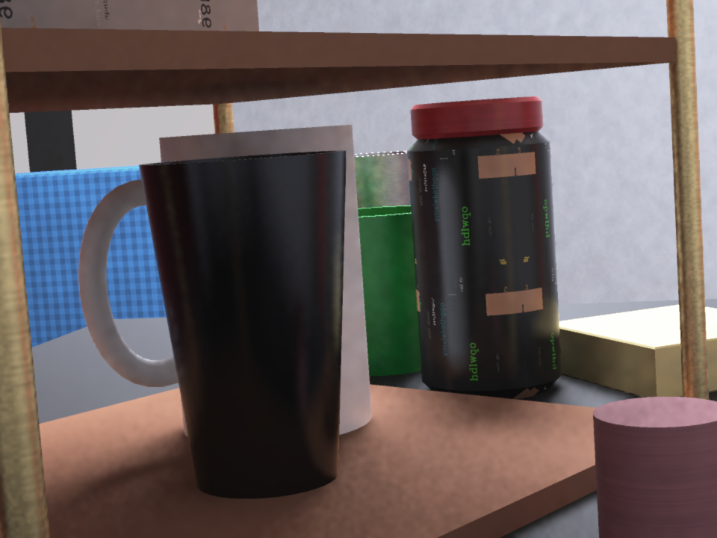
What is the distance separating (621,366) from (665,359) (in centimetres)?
2.6

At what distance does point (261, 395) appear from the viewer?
39.9 centimetres

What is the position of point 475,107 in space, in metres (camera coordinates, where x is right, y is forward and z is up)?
(0.049, 0.544, 0.068)

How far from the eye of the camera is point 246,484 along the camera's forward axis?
0.406 metres

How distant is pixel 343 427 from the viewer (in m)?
0.485

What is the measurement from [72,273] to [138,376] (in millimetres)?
1471

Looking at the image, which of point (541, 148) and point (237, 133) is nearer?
point (237, 133)

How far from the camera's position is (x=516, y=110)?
1.799 ft

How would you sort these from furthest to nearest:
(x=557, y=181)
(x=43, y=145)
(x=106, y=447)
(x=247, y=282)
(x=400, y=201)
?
(x=557, y=181) > (x=43, y=145) > (x=400, y=201) > (x=106, y=447) > (x=247, y=282)

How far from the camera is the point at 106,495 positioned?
42.2 centimetres

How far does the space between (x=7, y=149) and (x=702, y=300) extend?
290 millimetres

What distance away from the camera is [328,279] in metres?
0.407

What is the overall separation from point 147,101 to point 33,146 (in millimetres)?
3401

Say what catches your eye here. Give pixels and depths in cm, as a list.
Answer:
- jar (485, 247): 54.8 cm

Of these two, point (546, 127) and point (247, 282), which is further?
point (546, 127)

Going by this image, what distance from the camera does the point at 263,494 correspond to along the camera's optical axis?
40.6cm

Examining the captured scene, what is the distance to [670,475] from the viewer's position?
33.3cm

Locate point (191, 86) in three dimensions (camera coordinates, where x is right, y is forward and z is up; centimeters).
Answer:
(-4.9, 38.0, 5.3)
